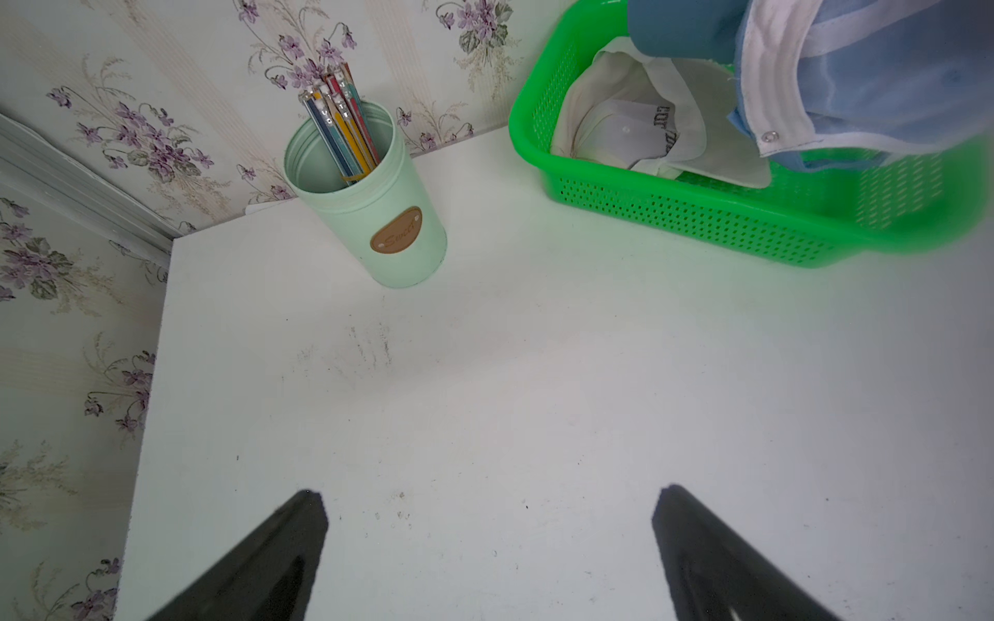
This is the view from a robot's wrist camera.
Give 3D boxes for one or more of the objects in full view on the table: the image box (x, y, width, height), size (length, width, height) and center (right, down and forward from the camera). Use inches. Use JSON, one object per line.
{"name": "mint green cup", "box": [284, 101, 163, 187], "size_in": [4.0, 3.9, 6.1], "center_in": [-4.7, -3.7, 14.1]}

